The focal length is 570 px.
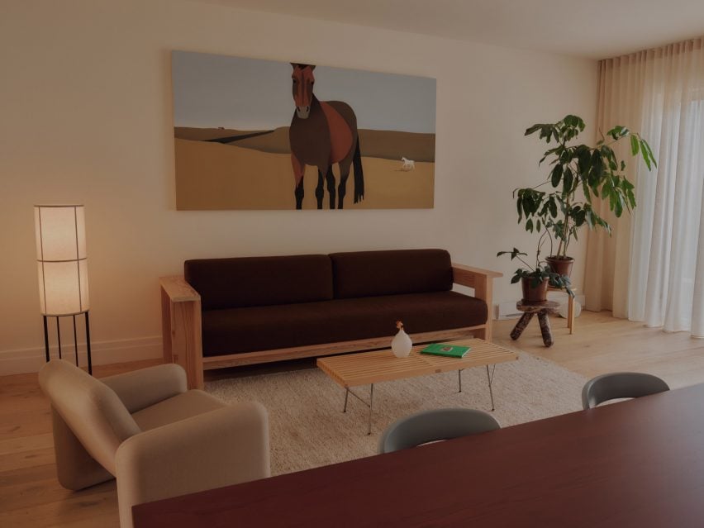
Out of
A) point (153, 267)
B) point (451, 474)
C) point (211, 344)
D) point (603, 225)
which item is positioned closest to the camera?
point (451, 474)

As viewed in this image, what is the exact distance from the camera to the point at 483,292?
15.2ft

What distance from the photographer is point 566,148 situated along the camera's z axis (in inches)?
199

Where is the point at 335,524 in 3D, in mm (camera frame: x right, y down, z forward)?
(-31, 483, 1062)

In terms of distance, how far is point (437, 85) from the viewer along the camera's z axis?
204 inches

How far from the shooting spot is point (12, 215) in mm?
3910

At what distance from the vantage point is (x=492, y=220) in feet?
18.5

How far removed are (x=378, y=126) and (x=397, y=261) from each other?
1.17m

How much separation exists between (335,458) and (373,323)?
1.47 metres

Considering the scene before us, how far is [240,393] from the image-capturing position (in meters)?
3.72

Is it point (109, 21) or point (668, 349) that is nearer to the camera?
point (109, 21)

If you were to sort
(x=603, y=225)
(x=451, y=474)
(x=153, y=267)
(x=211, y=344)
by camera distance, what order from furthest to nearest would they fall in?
(x=603, y=225)
(x=153, y=267)
(x=211, y=344)
(x=451, y=474)

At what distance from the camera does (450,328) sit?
14.6 feet

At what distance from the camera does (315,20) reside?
15.1 feet

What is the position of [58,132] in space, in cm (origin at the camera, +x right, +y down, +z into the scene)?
(-203, -91, 396)

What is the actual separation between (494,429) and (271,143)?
3.48 meters

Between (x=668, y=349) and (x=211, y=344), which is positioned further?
(x=668, y=349)

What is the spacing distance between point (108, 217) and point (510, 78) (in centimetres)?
386

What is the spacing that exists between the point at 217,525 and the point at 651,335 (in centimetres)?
513

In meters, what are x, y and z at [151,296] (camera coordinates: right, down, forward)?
(-1.54, 0.25, 4.40)

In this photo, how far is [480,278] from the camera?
467 cm

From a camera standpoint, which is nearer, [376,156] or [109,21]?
[109,21]

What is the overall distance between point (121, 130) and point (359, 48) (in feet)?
6.70
